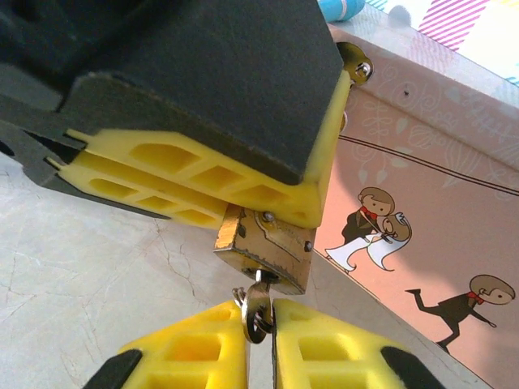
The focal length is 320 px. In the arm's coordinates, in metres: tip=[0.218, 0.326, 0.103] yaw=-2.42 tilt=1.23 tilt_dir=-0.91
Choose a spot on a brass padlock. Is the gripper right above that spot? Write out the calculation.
Brass padlock: at (263, 247)
Where the gripper would land: (260, 315)
Gap right in the picture ≈ -0.004 m
Gap up in the picture ≈ 0.006 m
Picture right, in the arm's axes = (cos(yaw), sin(yaw)) = (cos(-2.42), sin(-2.42)) = (-0.751, -0.661)
Picture up, in the arm's axes = (-sin(yaw), cos(yaw)) = (0.661, -0.751)
Move = gap right * picture right + gap up * picture up = -0.004 * (-0.751, -0.661) + 0.006 * (0.661, -0.751) = (0.007, -0.002) m
Target = tip + move = (0.218, 0.326) + (0.007, -0.002) = (0.225, 0.324) m
Distance to move = sqrt(0.007^2 + (-0.002)^2) = 0.007 m
Lined up (within 0.02 m)? 0.007 < 0.02, so yes
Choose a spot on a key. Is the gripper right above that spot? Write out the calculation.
Key: at (257, 311)
Where the gripper would land: (260, 315)
Gap right in the picture ≈ -0.003 m
Gap up in the picture ≈ -0.005 m
Picture right, in the arm's axes = (cos(yaw), sin(yaw)) = (cos(-2.42), sin(-2.42)) = (-0.751, -0.661)
Picture up, in the arm's axes = (-sin(yaw), cos(yaw)) = (0.661, -0.751)
Move = gap right * picture right + gap up * picture up = -0.003 * (-0.751, -0.661) + (-0.005) * (0.661, -0.751) = (-0.001, 0.006) m
Target = tip + move = (0.218, 0.326) + (-0.001, 0.006) = (0.217, 0.332) m
Distance to move = sqrt((-0.001)^2 + 0.006^2) = 0.006 m
Lined up (within 0.02 m)? 0.006 < 0.02, so yes
